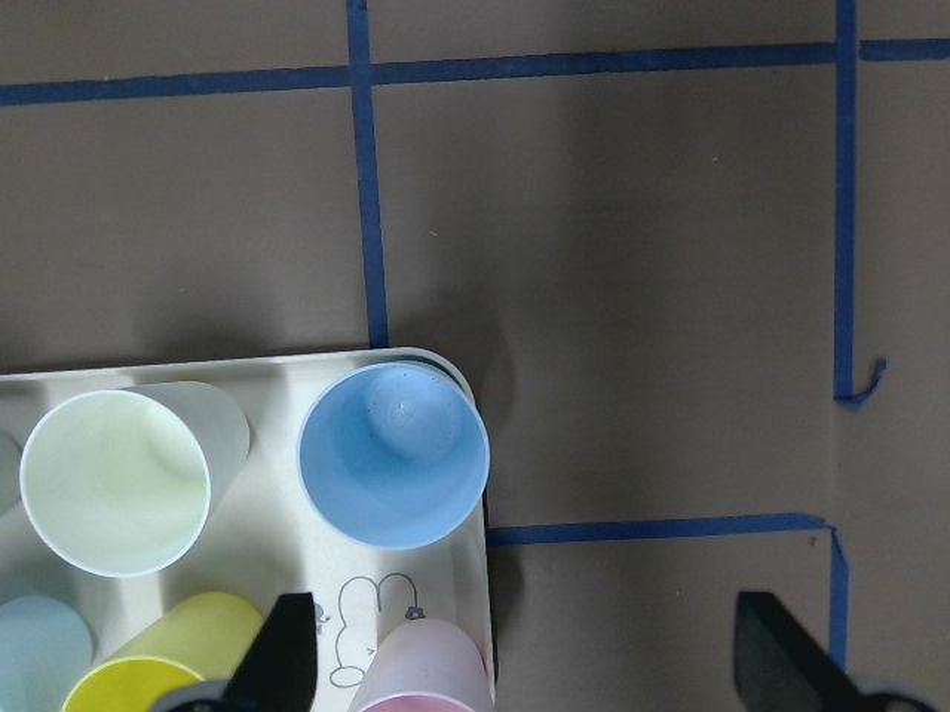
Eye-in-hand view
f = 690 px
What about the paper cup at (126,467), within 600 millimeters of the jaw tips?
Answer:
Yes
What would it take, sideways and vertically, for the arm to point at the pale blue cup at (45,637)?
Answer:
Left 220 millimeters; down 94 millimeters
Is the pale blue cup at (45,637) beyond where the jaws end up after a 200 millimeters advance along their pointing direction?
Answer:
No
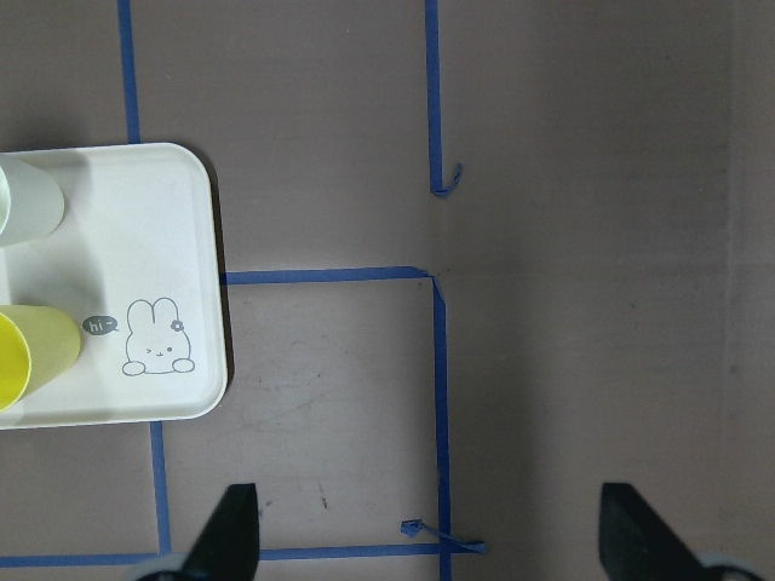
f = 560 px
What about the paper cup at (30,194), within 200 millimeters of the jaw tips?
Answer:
No
